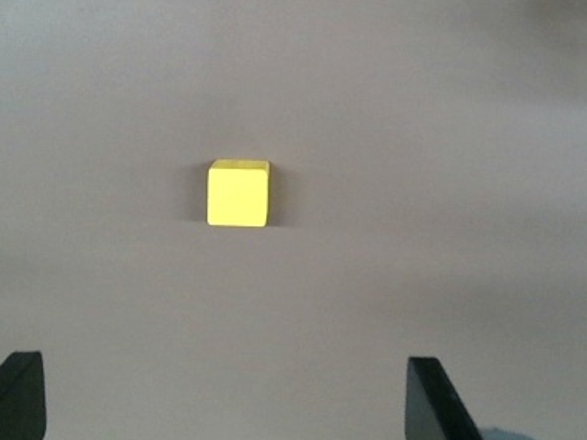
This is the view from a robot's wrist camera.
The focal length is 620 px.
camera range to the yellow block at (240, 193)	51.7 cm
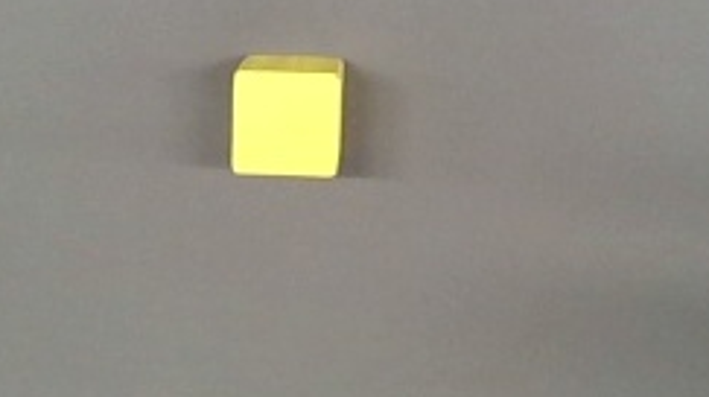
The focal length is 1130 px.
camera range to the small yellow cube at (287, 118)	51.9 cm
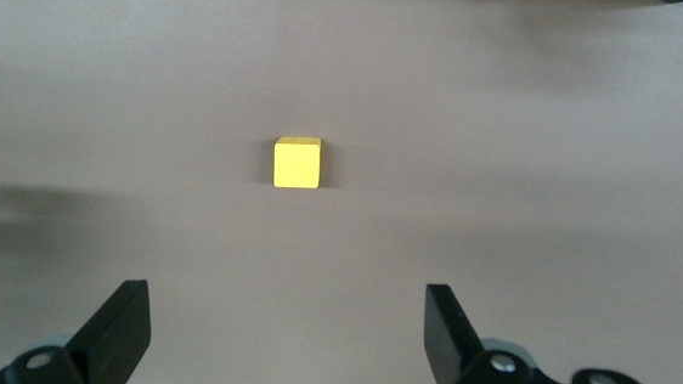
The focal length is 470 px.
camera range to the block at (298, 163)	51.8 cm
